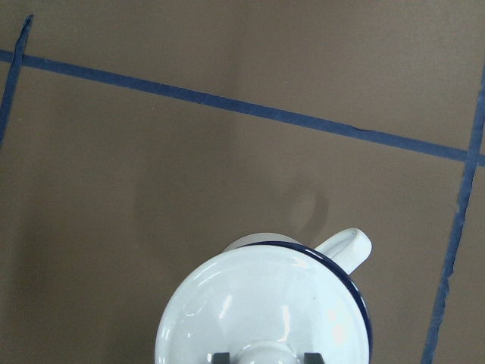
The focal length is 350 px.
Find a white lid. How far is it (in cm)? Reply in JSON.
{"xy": [257, 314], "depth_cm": 16.7}
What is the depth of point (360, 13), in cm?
29.3
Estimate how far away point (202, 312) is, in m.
0.17
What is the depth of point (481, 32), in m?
0.29
